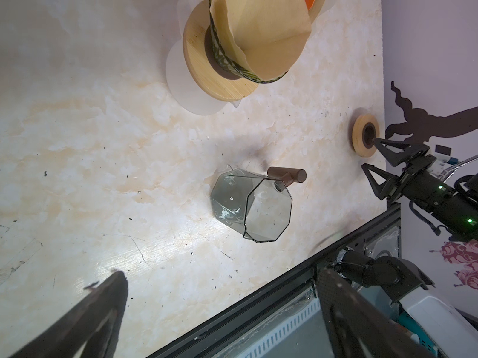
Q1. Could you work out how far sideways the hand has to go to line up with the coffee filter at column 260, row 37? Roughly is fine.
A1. right 4cm

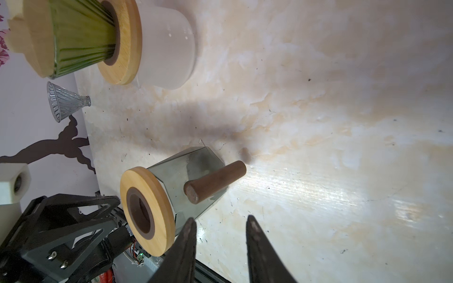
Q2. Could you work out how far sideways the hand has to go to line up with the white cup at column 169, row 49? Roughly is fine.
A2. left 6cm

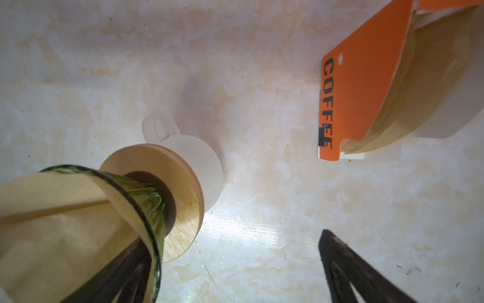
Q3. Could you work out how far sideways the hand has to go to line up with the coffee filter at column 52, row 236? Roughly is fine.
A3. left 11cm

